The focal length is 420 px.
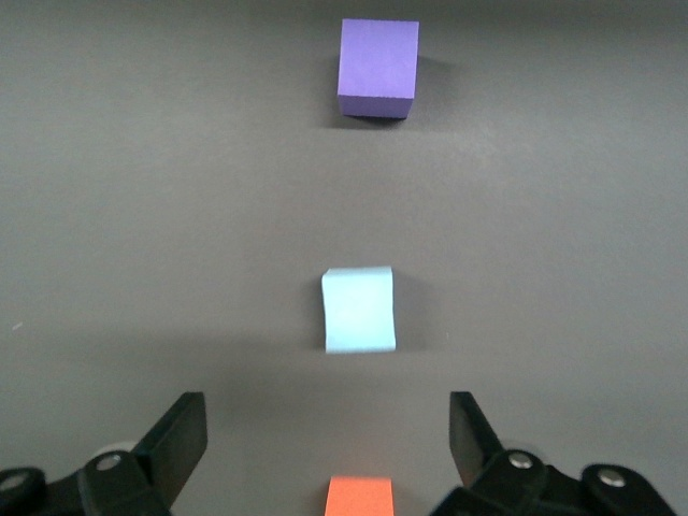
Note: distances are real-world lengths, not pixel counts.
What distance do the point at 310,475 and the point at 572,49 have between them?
1.562 feet

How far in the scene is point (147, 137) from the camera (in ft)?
1.31

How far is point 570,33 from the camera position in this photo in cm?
37.5

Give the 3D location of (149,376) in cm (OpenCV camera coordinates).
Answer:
(-19.8, 11.8, 41.7)

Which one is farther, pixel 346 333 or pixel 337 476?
pixel 337 476

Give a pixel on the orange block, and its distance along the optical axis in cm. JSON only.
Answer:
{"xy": [360, 498], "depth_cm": 38.4}

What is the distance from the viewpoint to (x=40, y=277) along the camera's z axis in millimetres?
416

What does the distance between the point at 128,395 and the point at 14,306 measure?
0.15 metres

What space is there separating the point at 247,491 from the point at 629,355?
398mm

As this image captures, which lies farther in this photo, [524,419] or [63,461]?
[63,461]

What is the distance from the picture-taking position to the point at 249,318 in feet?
1.33

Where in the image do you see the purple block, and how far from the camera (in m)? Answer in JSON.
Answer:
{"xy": [376, 67], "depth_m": 0.329}

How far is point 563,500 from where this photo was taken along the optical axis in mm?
98

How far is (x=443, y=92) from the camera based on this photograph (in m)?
0.38

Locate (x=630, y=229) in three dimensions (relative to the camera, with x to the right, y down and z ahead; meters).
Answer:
(0.264, -0.028, 0.383)

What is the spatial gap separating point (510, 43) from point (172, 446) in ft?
1.35

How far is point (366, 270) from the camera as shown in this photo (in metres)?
0.40

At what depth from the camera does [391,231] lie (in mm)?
395

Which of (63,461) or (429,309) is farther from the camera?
(63,461)

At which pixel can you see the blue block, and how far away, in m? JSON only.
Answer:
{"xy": [360, 310], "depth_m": 0.348}
